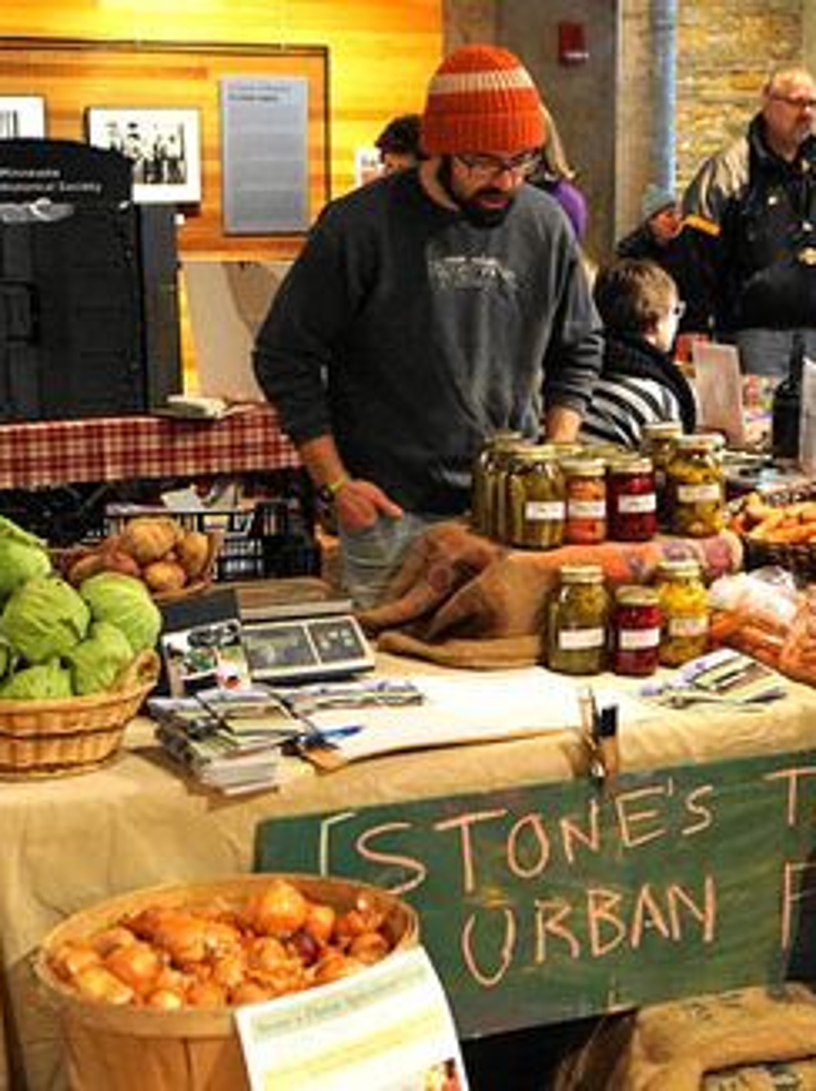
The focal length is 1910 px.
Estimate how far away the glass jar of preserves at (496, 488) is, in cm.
315.0
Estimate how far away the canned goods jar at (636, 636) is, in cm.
302.1
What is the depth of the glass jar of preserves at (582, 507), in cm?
309.0
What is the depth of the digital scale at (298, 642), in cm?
296.9
